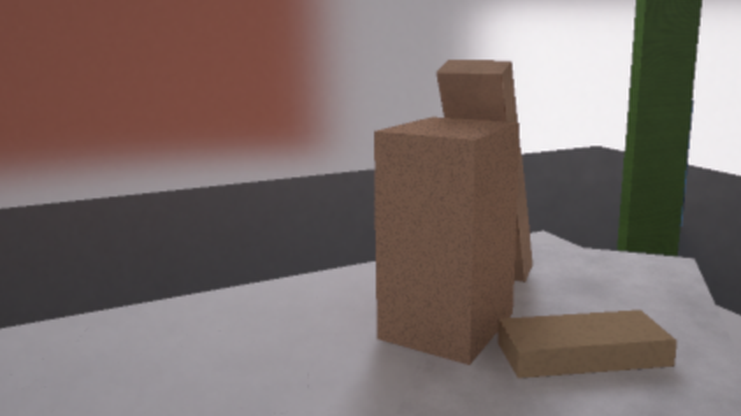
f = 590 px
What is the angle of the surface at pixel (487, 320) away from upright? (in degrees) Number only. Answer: 0
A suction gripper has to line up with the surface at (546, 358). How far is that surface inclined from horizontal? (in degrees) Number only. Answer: 89
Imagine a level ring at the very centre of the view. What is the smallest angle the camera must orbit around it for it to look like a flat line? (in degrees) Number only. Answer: 16
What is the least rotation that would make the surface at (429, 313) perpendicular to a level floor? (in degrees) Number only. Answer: 0
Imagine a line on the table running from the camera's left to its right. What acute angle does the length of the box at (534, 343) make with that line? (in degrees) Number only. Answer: 4
